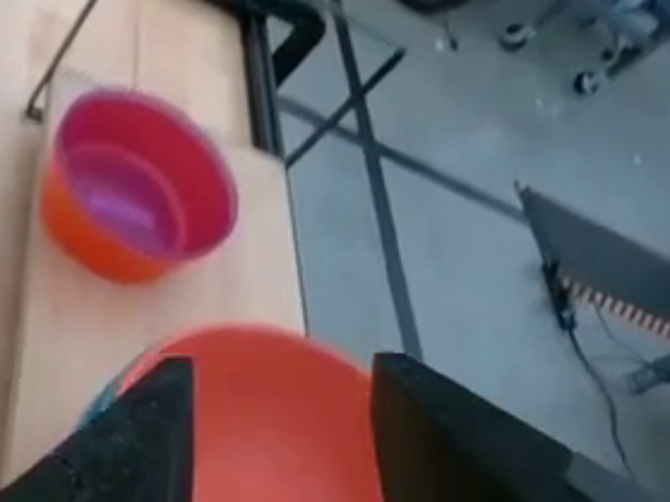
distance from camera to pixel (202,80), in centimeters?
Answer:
That's 68.1 cm.
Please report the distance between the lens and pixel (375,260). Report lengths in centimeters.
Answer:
Approximately 221.5 cm.
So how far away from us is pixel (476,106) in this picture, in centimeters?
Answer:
The camera is 320.4 cm from pixel (476,106).
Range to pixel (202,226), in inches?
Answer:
The camera is 18.6 in from pixel (202,226).
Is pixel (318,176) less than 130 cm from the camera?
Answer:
No.
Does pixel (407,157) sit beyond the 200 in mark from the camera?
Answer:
No.
